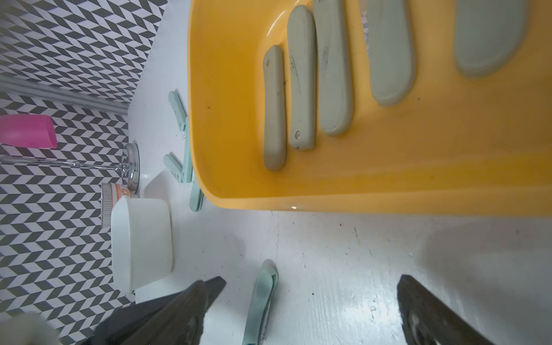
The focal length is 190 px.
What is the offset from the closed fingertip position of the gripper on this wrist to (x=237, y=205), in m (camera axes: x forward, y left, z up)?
(0.016, 0.031, 0.035)

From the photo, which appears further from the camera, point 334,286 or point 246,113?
point 246,113

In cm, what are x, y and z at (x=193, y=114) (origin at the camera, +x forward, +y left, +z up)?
(15.1, 6.9, 4.5)

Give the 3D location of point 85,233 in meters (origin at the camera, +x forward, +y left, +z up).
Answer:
(0.629, 0.641, -0.173)

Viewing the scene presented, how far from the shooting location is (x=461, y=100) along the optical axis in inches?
3.61

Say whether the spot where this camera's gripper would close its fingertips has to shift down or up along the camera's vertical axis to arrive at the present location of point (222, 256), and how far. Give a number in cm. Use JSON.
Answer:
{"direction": "down", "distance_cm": 3.6}

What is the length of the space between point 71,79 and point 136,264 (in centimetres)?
64.6

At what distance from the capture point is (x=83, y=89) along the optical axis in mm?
638

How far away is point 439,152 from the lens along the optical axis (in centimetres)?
9.7

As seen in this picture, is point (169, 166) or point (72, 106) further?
point (72, 106)

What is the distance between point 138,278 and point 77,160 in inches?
22.70

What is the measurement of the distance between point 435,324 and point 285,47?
192mm

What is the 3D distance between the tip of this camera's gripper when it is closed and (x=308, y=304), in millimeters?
66

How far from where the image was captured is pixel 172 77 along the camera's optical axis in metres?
0.365

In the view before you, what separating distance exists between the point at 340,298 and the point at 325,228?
43 millimetres

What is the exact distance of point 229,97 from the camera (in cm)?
17.3

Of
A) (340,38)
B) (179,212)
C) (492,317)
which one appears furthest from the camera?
(179,212)

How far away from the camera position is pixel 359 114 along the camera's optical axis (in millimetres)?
126

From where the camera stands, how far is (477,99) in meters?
0.088

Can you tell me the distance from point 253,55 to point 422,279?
0.207 meters

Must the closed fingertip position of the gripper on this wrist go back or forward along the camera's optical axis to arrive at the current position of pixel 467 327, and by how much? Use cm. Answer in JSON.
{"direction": "back", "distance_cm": 3.3}

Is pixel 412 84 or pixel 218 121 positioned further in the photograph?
pixel 218 121

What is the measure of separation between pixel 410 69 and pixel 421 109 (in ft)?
0.068

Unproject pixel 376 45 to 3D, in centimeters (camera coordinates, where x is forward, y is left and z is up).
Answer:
(11.2, -5.5, 7.1)

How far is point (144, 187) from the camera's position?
46.4 cm

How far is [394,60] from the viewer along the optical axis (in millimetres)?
106

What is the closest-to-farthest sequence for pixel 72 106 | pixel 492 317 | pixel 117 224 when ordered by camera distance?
pixel 492 317 → pixel 117 224 → pixel 72 106
